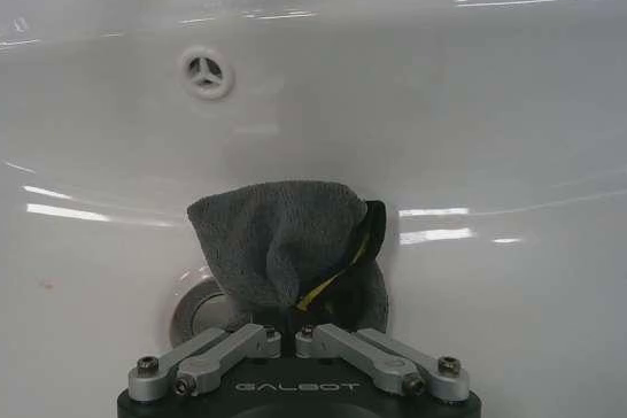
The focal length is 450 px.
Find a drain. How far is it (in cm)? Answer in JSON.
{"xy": [208, 75], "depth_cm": 23.2}
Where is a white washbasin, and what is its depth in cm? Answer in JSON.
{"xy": [447, 77], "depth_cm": 20.0}
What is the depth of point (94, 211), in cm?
30.0
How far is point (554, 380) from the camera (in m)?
0.206
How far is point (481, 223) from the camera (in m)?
0.242
